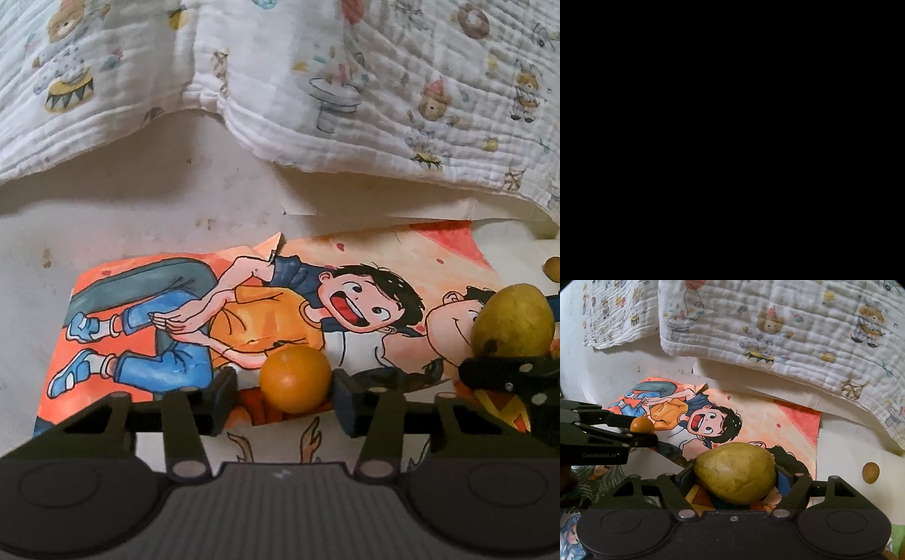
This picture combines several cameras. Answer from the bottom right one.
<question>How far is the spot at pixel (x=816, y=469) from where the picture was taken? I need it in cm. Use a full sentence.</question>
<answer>The spot at pixel (x=816, y=469) has a depth from the camera of 18 centimetres.</answer>
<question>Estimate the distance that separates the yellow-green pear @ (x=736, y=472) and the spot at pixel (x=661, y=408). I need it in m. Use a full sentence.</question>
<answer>The real-world distance between the yellow-green pear @ (x=736, y=472) and the spot at pixel (x=661, y=408) is approximately 0.20 metres.</answer>
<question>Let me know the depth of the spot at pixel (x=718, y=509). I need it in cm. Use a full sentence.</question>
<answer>The estimated depth of the spot at pixel (x=718, y=509) from the camera is 14 centimetres.</answer>
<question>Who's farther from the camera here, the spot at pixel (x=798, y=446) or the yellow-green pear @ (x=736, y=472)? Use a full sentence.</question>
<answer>Of the pair the spot at pixel (x=798, y=446) and the yellow-green pear @ (x=736, y=472), the one farther out is the spot at pixel (x=798, y=446).</answer>
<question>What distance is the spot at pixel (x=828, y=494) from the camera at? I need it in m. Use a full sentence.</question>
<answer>Along the camera's viewing axis, the spot at pixel (x=828, y=494) is 0.06 metres out.</answer>
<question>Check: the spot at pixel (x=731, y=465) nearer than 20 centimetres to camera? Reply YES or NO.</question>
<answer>YES</answer>
